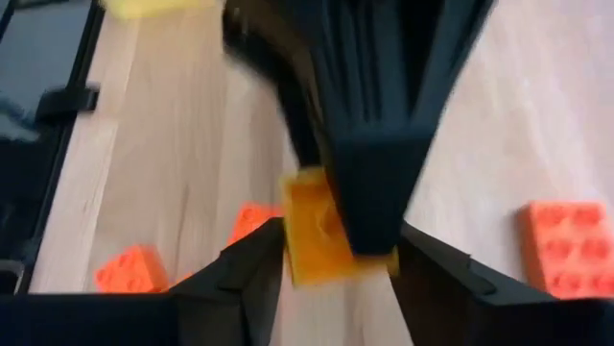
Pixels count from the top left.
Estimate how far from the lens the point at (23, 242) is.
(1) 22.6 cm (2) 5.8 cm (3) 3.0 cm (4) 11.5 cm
1
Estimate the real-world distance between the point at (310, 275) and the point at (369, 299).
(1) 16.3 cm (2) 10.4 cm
2
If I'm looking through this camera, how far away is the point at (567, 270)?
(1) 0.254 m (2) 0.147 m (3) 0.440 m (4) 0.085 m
2
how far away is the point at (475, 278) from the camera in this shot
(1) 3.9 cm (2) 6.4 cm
2
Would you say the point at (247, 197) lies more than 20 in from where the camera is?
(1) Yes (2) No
2
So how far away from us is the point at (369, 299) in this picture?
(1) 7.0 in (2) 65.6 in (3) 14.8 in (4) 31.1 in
1
